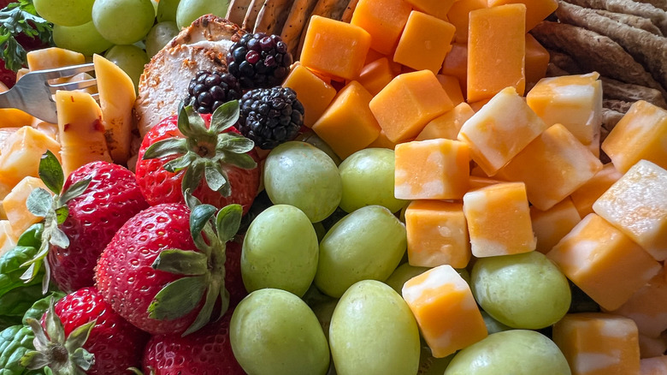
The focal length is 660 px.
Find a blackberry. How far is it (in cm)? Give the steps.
Pixel: (270, 116)
Edge pixels: (238, 125), (303, 107)
Apparent span = √((303 − 238)² + (125 − 107)²) = 67 px
Real span ≈ 2.0 cm
Distance = focal length × real span / apparent span = 660 × 2.0 / 67 = 19.7 cm
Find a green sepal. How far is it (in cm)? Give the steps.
Pixel: (178, 298)
Edge pixels: (149, 316), (206, 280)
Apparent span = √((206 − 149)² + (316 − 280)²) = 67 px
Real span ≈ 1.6 cm
Distance = focal length × real span / apparent span = 660 × 1.6 / 67 = 15.8 cm
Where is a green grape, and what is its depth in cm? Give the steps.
Pixel: (521, 289)
Edge pixels: (471, 276), (569, 302)
Apparent span = √((569 − 471)² + (302 − 276)²) = 101 px
Real span ≈ 2.5 cm
Distance = focal length × real span / apparent span = 660 × 2.5 / 101 = 16.3 cm
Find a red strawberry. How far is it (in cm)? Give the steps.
Pixel: (168, 267)
Edge pixels: (117, 312), (239, 205)
Apparent span = √((239 − 117)² + (312 − 205)²) = 162 px
Real span ≈ 4.0 cm
Distance = focal length × real span / apparent span = 660 × 4.0 / 162 = 16.3 cm
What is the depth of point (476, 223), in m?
0.170
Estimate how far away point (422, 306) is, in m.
0.160
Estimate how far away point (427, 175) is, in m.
0.178
